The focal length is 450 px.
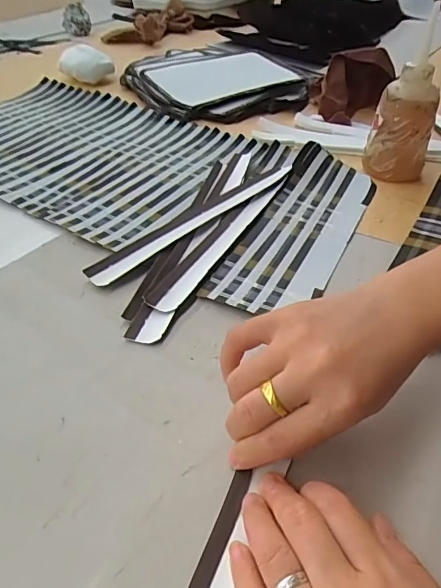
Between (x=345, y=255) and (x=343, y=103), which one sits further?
(x=343, y=103)

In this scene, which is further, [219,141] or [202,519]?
[219,141]

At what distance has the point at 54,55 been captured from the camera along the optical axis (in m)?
0.78

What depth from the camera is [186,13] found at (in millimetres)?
915

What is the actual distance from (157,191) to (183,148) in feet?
0.34

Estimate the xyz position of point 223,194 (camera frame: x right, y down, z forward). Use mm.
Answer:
(3, -101, 452)

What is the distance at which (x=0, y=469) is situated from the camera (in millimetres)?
242

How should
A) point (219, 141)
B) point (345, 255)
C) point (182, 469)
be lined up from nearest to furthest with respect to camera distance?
1. point (182, 469)
2. point (345, 255)
3. point (219, 141)

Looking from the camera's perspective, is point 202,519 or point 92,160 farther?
point 92,160

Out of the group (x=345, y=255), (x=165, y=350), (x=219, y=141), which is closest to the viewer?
(x=165, y=350)

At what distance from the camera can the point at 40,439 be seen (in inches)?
10.14

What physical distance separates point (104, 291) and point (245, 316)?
0.11m

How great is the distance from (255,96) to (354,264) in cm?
35.9

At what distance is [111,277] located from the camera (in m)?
0.36

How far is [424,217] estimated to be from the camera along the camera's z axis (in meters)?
0.44

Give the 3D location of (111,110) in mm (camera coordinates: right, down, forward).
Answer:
(-147, -248, 603)

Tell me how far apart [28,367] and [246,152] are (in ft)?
1.16

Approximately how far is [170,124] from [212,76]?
0.20 m

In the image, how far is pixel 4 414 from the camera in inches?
10.55

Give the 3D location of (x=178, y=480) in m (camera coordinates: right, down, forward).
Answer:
(-0.023, 0.101, 0.242)

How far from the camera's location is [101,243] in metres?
0.39

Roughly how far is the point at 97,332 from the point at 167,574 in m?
0.16

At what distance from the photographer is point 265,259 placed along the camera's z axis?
0.38m
